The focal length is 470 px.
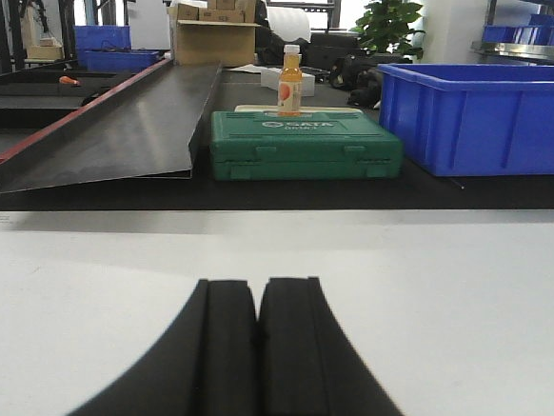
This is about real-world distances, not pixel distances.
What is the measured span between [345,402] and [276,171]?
29.59 inches

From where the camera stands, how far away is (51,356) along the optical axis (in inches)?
17.50

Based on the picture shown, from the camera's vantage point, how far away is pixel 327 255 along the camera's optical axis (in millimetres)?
658

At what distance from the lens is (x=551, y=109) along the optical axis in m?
0.84

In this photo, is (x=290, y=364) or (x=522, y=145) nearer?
(x=290, y=364)

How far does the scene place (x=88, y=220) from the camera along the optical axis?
740 millimetres

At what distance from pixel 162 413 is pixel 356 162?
787 mm

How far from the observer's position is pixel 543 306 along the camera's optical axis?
562 mm

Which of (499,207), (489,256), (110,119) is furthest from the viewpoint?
(110,119)

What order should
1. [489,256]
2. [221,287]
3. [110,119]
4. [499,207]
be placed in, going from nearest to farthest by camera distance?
[221,287] < [489,256] < [499,207] < [110,119]

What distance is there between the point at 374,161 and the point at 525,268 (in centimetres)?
29.6

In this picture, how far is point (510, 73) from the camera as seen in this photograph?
1.14 metres

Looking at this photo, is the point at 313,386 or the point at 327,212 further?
the point at 327,212

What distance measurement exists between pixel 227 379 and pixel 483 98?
2.773 feet

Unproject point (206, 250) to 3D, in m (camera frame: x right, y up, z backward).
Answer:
(-0.099, -0.060, -0.657)

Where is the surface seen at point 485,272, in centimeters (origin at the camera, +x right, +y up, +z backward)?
(27.2, -8.4, -63.0)

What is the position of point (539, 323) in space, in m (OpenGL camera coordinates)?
(0.283, -0.124, -0.528)

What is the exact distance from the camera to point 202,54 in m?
2.69

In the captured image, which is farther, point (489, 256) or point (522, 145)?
point (522, 145)

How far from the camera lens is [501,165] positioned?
87.3cm

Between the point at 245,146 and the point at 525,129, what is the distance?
49.8 cm

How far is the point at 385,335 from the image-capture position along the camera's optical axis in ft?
1.63
